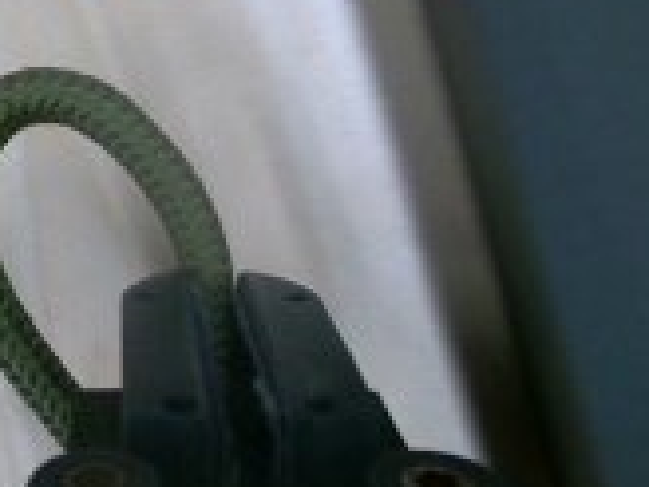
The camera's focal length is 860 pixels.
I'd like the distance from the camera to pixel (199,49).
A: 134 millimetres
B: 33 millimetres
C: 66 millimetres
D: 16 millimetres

A

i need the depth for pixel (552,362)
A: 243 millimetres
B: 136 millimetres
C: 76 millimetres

B

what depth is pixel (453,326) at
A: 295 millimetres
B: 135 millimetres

B

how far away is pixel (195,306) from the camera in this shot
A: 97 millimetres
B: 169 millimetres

A

